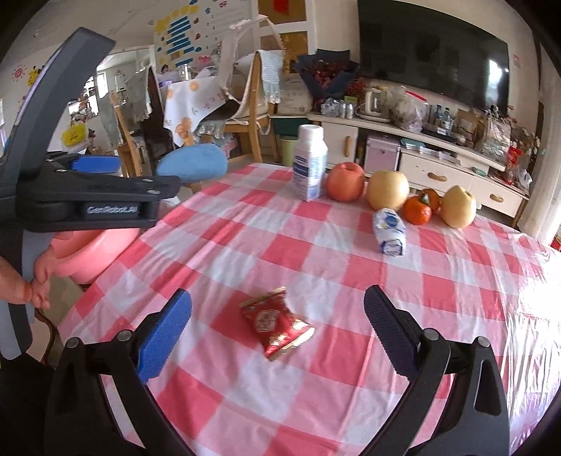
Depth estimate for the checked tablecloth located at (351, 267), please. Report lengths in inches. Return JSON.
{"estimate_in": 10.4}
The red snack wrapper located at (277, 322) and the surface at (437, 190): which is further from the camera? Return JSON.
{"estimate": "surface at (437, 190)"}
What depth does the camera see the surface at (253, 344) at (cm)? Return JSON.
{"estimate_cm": 18.8}
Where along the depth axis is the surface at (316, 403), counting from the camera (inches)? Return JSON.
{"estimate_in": 5.4}
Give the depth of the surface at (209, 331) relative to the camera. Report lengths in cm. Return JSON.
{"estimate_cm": 19.8}
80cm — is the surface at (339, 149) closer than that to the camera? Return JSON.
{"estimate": false}
